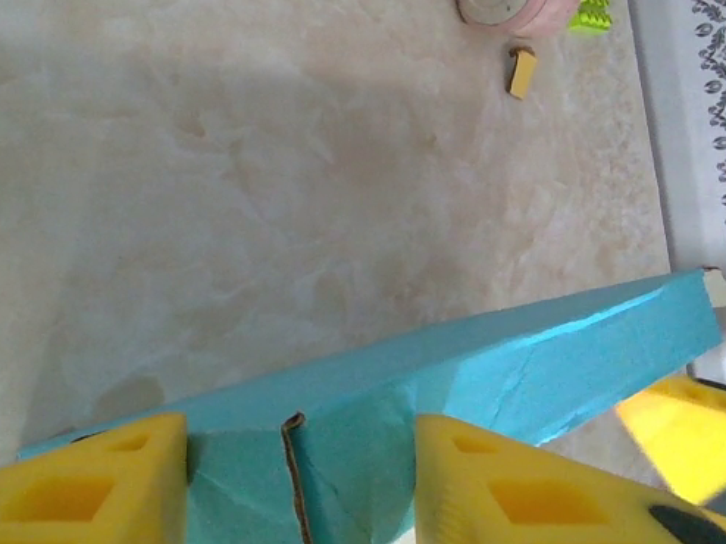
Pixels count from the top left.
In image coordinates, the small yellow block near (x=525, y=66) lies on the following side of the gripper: right.
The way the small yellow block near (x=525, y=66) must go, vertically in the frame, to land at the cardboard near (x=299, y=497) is down.
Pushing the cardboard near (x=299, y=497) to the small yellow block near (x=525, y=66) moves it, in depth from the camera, farther
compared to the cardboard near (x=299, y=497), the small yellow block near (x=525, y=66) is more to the right in this shot.
